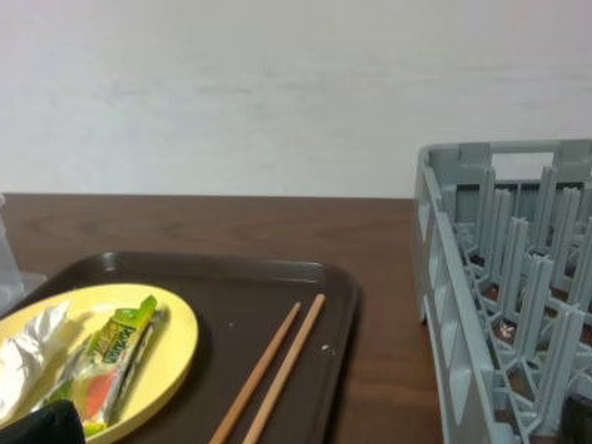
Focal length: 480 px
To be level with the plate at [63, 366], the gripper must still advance 22.0 cm.
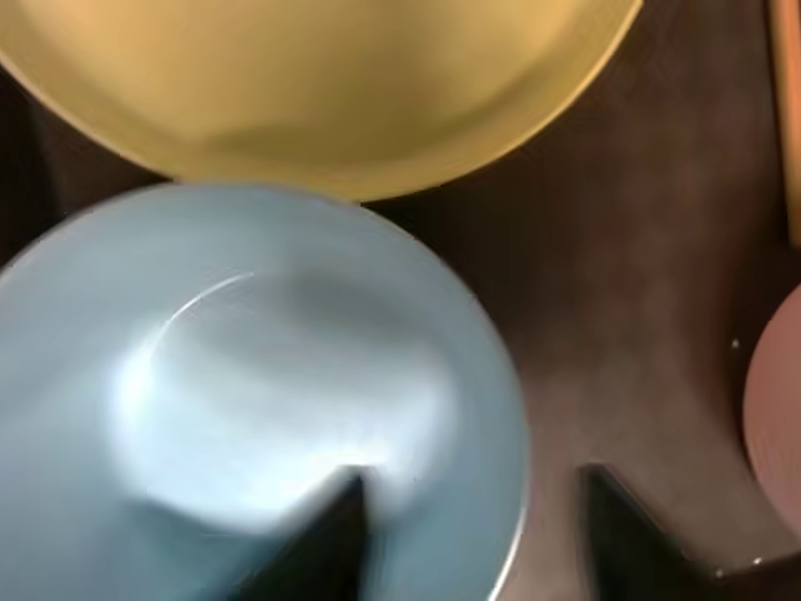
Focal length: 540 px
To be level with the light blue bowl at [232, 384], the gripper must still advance 5.3 cm.
